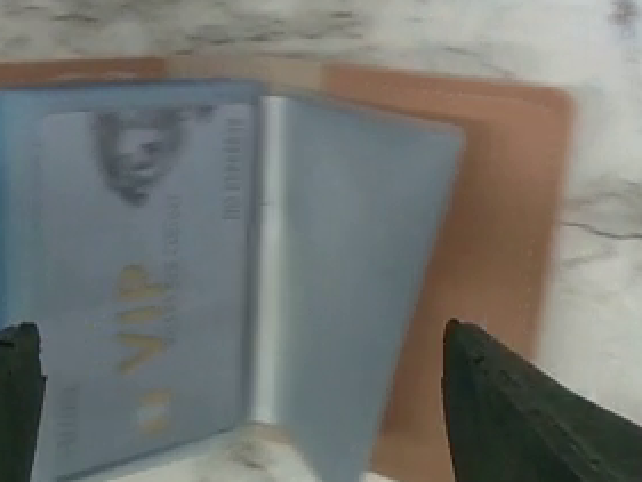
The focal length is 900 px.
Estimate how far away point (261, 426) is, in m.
0.25
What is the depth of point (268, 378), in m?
0.24
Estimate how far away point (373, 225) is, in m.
0.21
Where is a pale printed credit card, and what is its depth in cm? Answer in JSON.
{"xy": [147, 188], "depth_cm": 20.5}
